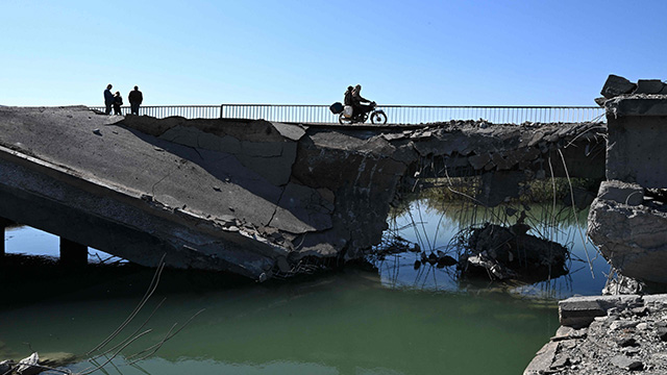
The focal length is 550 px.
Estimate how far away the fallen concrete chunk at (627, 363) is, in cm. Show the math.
Opposite edges: (610, 359), (643, 367)
Real size ≈ 32.4 cm
Size in pixels = √((643 - 610)² + (367 - 359)²) = 34 px
Depth = focal length · real size / size in pixels = 550 · 32.4 / 34 = 524.1 cm
